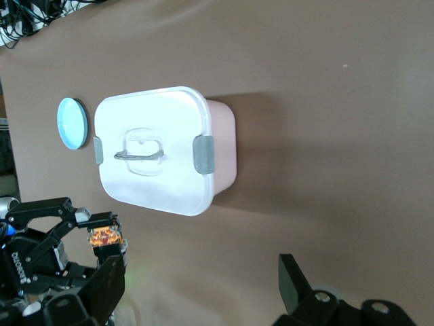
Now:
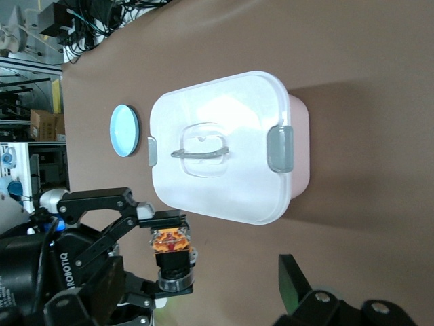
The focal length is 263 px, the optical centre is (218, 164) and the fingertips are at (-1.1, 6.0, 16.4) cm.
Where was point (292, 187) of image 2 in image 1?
[216, 184]
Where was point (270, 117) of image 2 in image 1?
[195, 128]
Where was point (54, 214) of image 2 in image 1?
[3, 220]
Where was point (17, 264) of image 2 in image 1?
out of view
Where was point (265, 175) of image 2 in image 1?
[193, 175]
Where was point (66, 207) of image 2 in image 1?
[14, 217]
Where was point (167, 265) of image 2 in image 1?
[103, 255]
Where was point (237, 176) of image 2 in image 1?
[171, 176]
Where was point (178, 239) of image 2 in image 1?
[110, 235]
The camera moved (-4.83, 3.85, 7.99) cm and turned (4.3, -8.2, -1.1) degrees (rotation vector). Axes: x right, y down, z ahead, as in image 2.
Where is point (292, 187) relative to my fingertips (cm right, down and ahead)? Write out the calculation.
In image 1: (216, 184)
Lens distortion: small
Without the rotation = (216, 184) rotated by (-4.3, 8.2, 1.1) degrees = (253, 205)
Parallax in x = 253 - 292 = -39 px
Pixels from centre = 253 - 218 = 35 px
Depth = (focal length · move right - pixels from centre · move ahead) / parallax = (263 · (-4.83) - 35 · 7.99) / (-39) = (-1270.29 - 279.65) / (-39) = -1549.94 / (-39) = 39.7 cm
Right of the camera = (x - centre x) · depth / focal length = (292 - 218) · 39.7 / 263 = 11.2 cm
Down from the camera = (y - centre y) · depth / focal length = (187 - 164) · 39.7 / 263 = 3.5 cm
Offset = (right, down, depth) - fingertips = (11.2, 3.5, 39.7) - (-1.1, 6.0, 16.4) = (12.3, -2.5, 23.3) cm
Between the fingers? no
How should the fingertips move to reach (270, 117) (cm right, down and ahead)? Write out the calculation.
In image 1: (195, 128)
Lens distortion: small
Without the rotation = (195, 128) rotated by (-4.3, 8.2, 1.1) degrees = (233, 148)
Parallax in x = 233 - 270 = -37 px
Pixels from centre = 233 - 218 = 15 px
Depth = (focal length · move right - pixels from centre · move ahead) / parallax = (263 · (-4.83) - 15 · 7.99) / (-37) = (-1270.29 - 119.85) / (-37) = -1390.14 / (-37) = 37.6 cm
Right of the camera = (x - centre x) · depth / focal length = (270 - 218) · 37.6 / 263 = 7.4 cm
Down from the camera = (y - centre y) · depth / focal length = (117 - 164) · 37.6 / 263 = -6.7 cm
Offset = (right, down, depth) - fingertips = (7.4, -6.7, 37.6) - (-1.1, 6.0, 16.4) = (8.5, -12.7, 21.2) cm
Between the fingers? no
